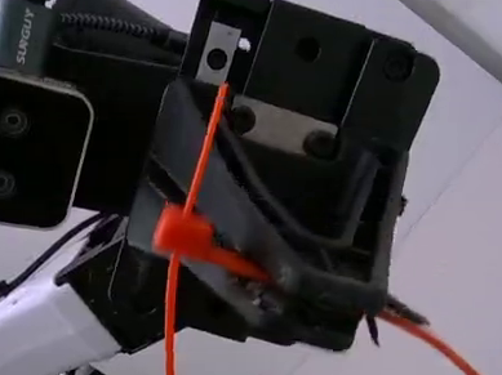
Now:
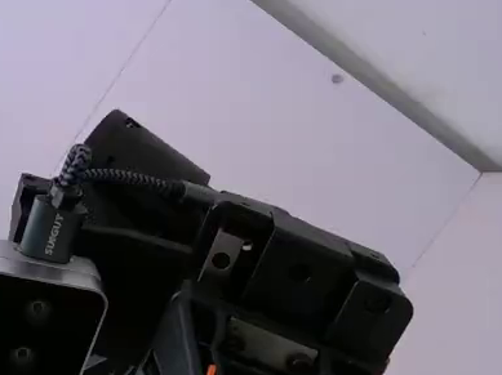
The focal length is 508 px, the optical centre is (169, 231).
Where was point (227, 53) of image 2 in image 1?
out of view
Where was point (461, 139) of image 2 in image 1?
[497, 58]
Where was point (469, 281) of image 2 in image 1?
[497, 215]
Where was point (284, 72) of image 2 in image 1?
out of view
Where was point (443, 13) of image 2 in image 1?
out of view
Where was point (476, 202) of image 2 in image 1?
out of view
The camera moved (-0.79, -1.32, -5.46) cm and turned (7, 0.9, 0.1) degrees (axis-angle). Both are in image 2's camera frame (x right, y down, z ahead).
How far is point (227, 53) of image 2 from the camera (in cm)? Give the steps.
Match in image 1: out of view, so can't triangulate
Depth by eye ≈ 83.4 cm
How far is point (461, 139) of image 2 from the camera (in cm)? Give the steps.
Match in image 1: (497, 58)
Lens distortion: too large to triangulate
Depth by eye ≈ 85.6 cm
